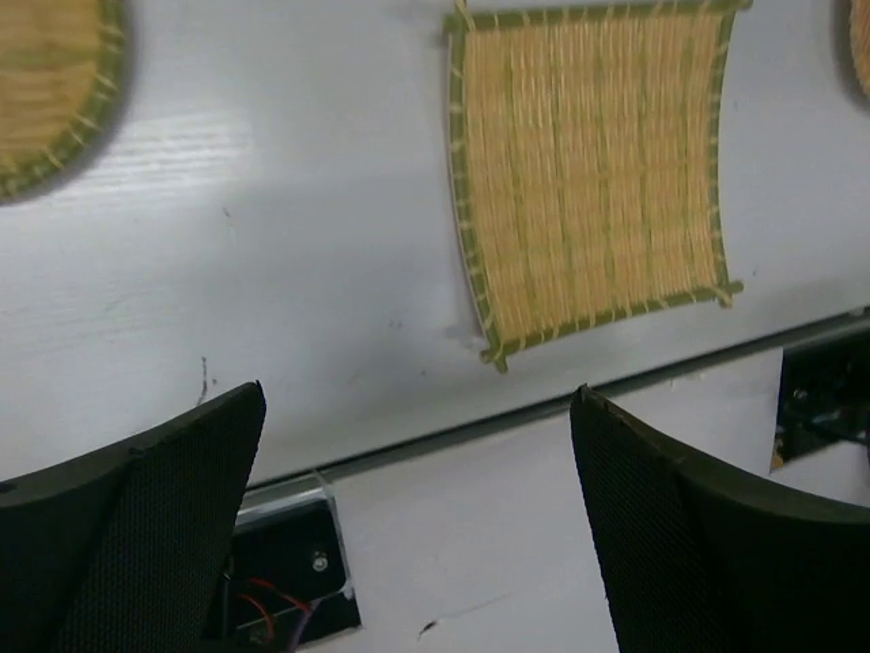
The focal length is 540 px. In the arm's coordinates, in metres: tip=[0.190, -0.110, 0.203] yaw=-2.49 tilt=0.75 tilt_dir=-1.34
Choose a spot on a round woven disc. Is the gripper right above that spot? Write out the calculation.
Round woven disc: pixel (61, 48)
Spot straight below the gripper: (314, 294)
Gap right in the picture ≈ -0.114 m
Gap up in the picture ≈ 0.122 m
Picture right, in the arm's axes = (cos(yaw), sin(yaw)) = (cos(-2.49), sin(-2.49)) = (-0.795, -0.606)
Picture up, in the arm's axes = (-sin(yaw), cos(yaw)) = (0.606, -0.795)
Move = gap right × picture right + gap up × picture up = -0.114 × (-0.795, -0.606) + 0.122 × (0.606, -0.795) = (0.165, -0.028) m
Target = tip + move = (0.190, -0.110) + (0.165, -0.028) = (0.355, -0.138) m
Distance to move = √(0.165² + (-0.028)²) = 0.167 m
Lined up (within 0.02 m)? 0.167 ≥ 0.02, so no
